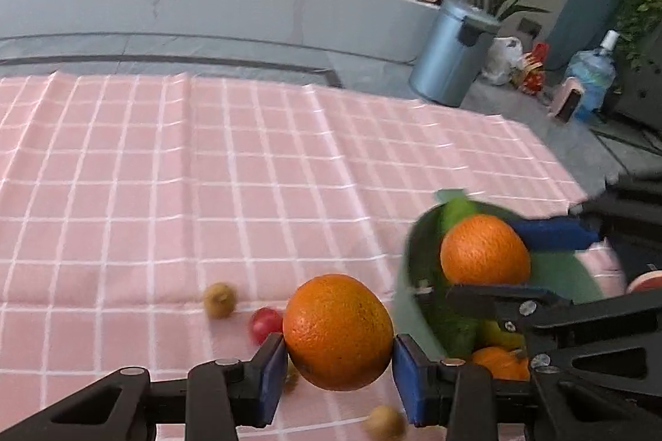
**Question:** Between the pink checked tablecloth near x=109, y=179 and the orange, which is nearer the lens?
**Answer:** the orange

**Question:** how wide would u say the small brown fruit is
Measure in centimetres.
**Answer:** roughly 2.6 cm

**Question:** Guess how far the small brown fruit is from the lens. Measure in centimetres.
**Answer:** roughly 28.5 cm

